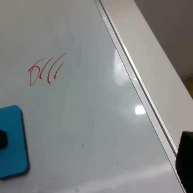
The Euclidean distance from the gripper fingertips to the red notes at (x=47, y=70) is 37.3 centimeters.
